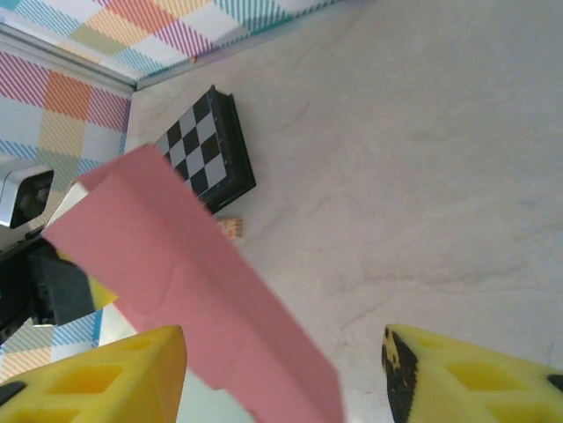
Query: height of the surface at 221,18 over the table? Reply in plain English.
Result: It's 4.2 centimeters up.
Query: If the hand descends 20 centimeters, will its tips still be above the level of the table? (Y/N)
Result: Y
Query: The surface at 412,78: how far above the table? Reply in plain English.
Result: It's 0.0 centimeters up.
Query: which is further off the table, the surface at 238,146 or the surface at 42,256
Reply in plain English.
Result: The surface at 42,256 is higher.
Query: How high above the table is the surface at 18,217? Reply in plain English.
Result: It's 30.4 centimeters up.
